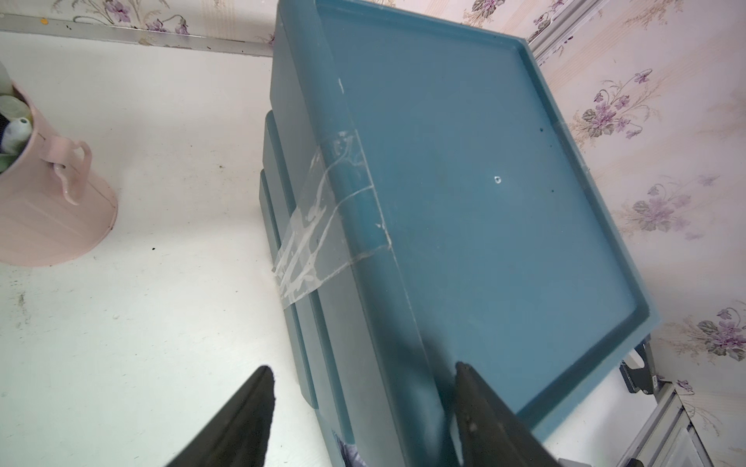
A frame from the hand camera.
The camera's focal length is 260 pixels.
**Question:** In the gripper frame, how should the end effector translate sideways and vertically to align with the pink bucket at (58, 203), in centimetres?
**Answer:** 21.6 left; 2.2 up

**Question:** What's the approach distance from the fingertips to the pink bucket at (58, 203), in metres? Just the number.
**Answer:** 0.109

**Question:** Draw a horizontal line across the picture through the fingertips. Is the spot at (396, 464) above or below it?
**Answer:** below

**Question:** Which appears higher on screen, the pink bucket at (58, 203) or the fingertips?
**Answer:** the pink bucket at (58, 203)

